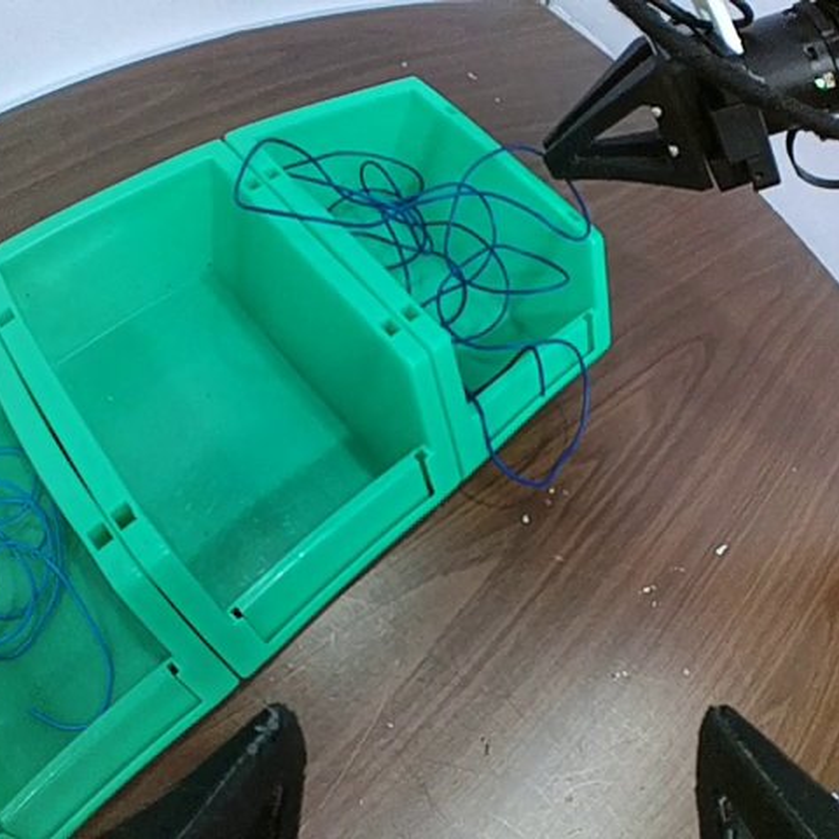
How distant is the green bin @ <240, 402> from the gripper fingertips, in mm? Approx. 209 mm
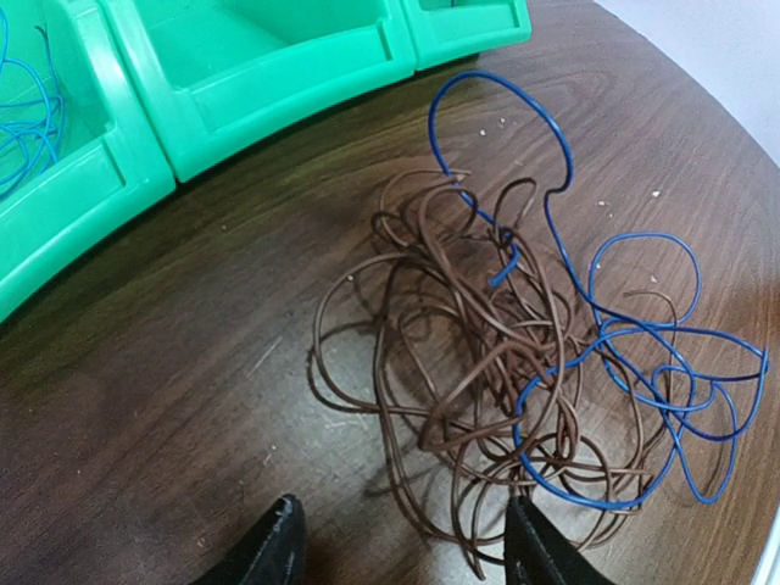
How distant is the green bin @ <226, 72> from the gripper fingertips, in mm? Approx. 149 mm
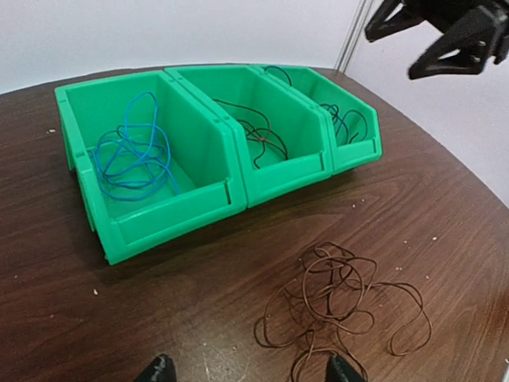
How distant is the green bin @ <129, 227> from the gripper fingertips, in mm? Approx. 134 mm
